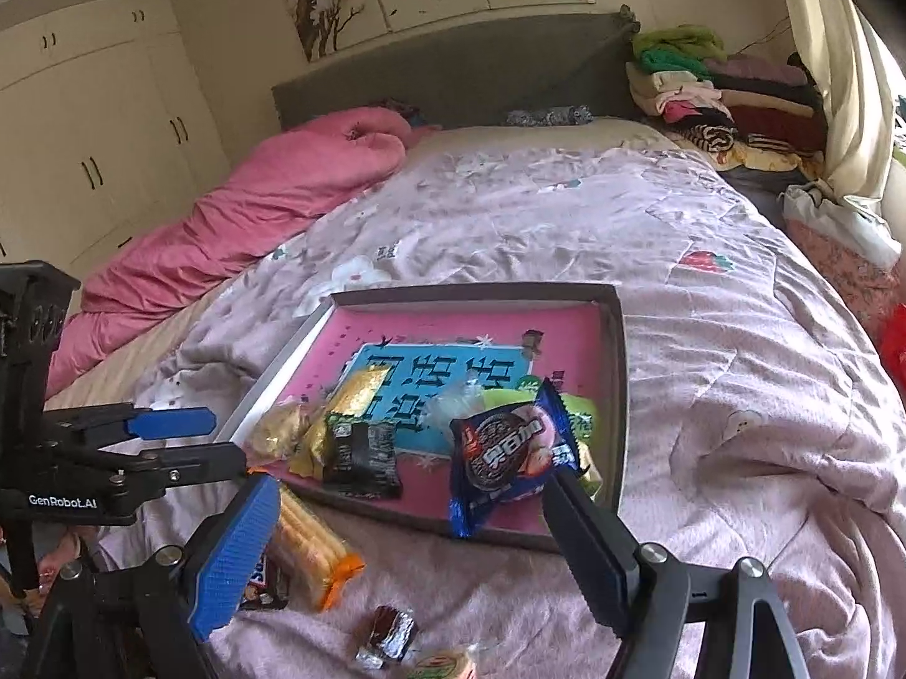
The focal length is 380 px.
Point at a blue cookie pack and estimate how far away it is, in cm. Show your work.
Position in the image: (506, 451)
Edges: (450, 483), (572, 430)
Size in the image = √((572 - 450)² + (483 - 430)²) = 133 px
True size ≈ 6.8 cm
Depth = focal length × true size / size in the image = 380 × 6.8 / 133 = 19.4 cm
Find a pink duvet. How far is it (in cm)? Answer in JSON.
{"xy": [301, 172], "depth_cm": 74.9}
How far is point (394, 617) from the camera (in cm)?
17.6
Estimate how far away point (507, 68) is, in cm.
142.2
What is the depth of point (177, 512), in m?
0.262
